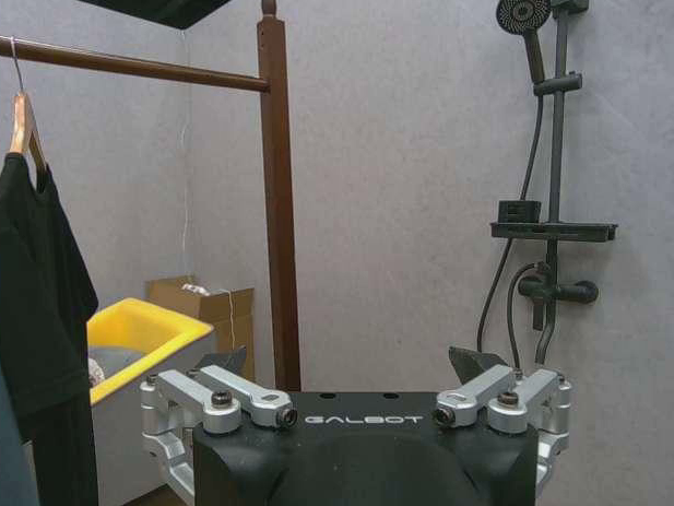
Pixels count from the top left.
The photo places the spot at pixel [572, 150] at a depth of 1.13 meters.
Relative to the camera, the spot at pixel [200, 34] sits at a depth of 2.32 meters.
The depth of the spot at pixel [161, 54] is 2.12 meters.
